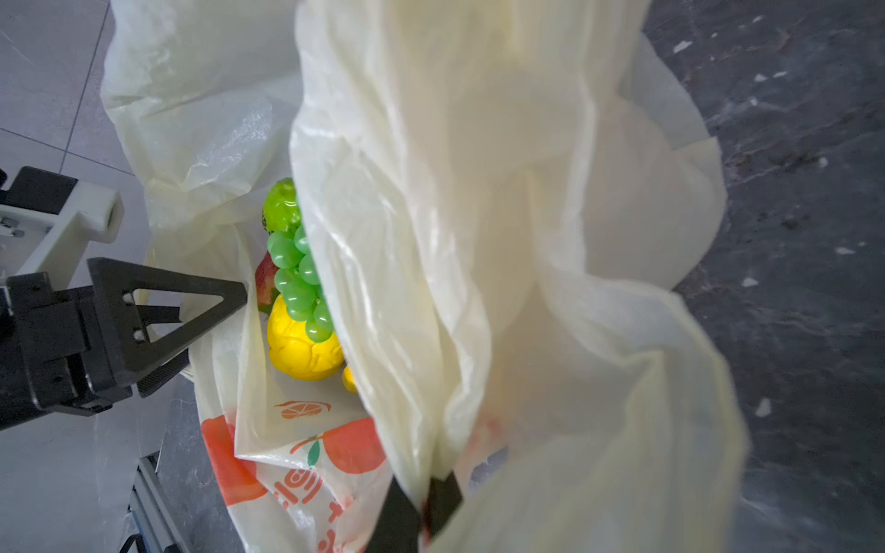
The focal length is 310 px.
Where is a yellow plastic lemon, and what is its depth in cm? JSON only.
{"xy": [302, 344], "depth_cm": 20.9}
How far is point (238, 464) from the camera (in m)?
0.190
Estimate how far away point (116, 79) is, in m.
0.166
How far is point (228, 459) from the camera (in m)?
0.193
